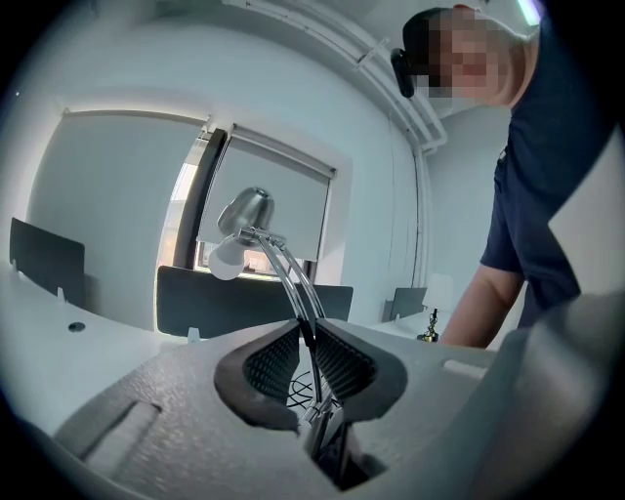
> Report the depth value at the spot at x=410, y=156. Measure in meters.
1.4
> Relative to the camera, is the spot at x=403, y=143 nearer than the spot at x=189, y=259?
no
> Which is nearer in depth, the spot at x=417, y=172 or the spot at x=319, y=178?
spot at x=319, y=178
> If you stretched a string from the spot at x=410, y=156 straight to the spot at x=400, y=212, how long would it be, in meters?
0.9
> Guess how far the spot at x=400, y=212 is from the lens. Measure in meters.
1.2
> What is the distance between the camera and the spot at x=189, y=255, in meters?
0.6
